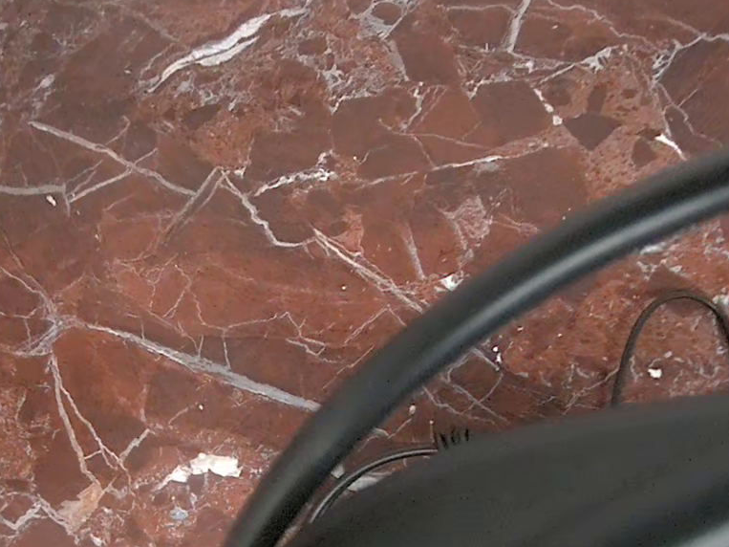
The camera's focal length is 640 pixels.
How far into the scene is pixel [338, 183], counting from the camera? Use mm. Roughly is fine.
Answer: 453 millimetres.
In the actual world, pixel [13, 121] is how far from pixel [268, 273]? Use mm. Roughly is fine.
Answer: About 227 millimetres, straight-line.
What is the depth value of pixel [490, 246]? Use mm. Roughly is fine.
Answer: 445 millimetres from the camera.
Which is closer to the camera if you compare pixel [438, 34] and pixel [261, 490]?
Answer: Closer: pixel [261, 490]
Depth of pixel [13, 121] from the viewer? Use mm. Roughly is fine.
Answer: Somewhere near 455 millimetres.
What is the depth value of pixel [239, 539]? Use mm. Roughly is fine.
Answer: Close to 78 millimetres.
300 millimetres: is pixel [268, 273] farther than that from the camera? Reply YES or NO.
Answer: YES.
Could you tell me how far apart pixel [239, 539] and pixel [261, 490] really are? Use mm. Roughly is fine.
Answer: roughly 7 millimetres
